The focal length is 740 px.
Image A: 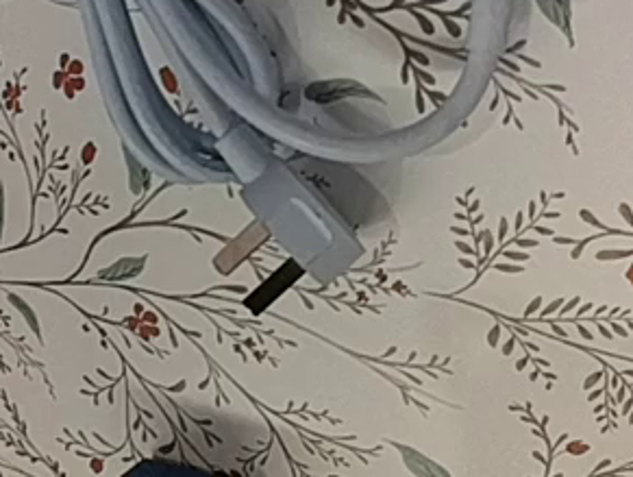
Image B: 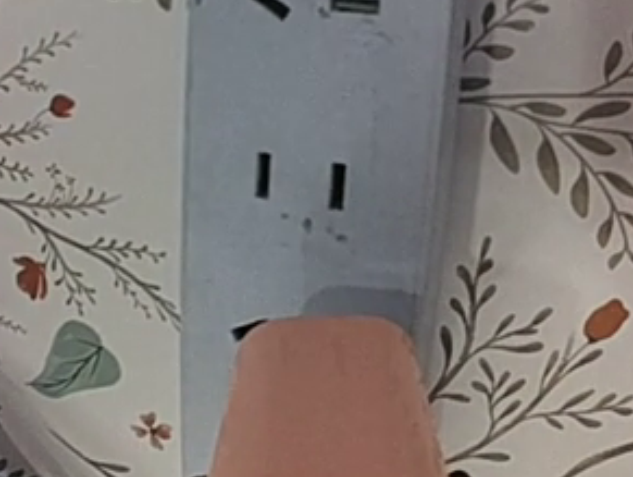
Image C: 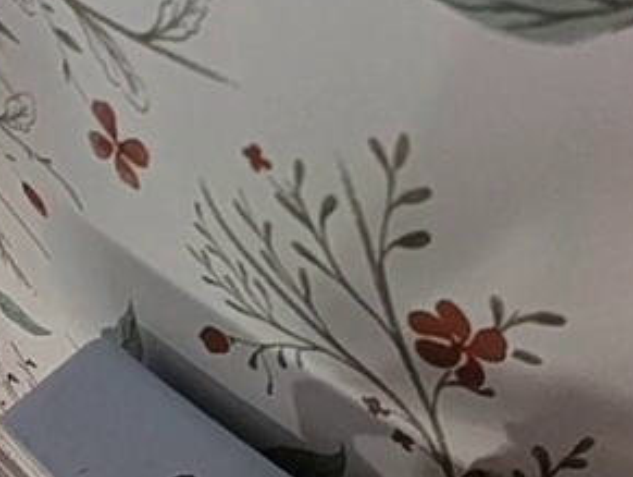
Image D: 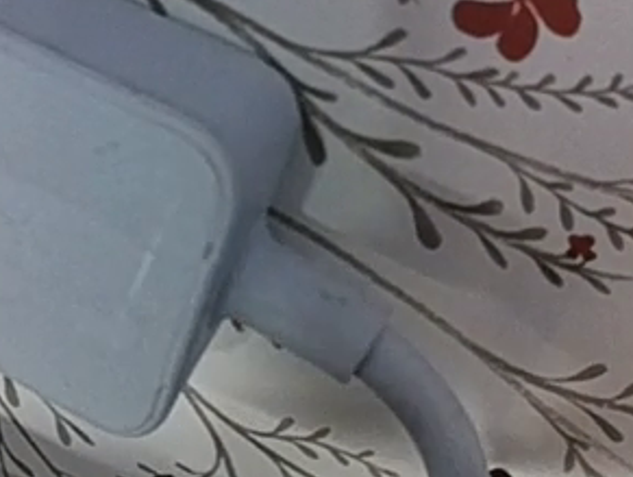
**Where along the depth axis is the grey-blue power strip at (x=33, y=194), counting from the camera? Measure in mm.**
72 millimetres

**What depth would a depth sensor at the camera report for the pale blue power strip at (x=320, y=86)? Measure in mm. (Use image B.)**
113 millimetres

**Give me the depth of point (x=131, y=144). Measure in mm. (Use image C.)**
106 millimetres

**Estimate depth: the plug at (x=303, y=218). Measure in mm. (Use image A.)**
190 millimetres

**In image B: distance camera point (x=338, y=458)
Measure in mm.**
76 millimetres

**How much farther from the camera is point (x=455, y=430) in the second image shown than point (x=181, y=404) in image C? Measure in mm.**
27 millimetres

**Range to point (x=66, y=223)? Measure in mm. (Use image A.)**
282 millimetres

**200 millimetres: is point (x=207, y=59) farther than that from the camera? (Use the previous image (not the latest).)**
No

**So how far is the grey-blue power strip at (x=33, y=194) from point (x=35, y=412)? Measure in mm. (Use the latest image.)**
74 millimetres

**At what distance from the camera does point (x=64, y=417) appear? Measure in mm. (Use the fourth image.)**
129 millimetres

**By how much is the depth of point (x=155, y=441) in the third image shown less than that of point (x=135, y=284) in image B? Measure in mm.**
49 millimetres

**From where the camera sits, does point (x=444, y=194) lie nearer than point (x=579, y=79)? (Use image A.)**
No

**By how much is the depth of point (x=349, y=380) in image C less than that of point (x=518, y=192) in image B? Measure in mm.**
32 millimetres

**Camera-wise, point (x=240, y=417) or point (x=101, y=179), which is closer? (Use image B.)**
Point (x=240, y=417)

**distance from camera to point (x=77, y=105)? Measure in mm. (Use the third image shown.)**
110 millimetres

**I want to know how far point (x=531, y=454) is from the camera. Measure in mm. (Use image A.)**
217 millimetres

